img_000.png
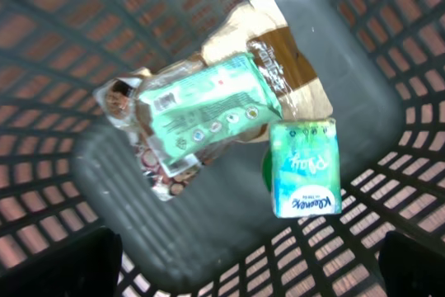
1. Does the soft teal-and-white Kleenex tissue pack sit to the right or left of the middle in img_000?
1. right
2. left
1
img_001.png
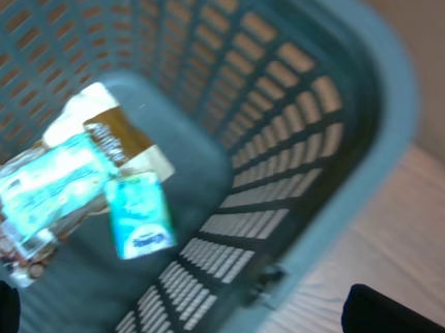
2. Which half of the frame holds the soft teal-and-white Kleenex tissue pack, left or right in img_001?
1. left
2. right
1
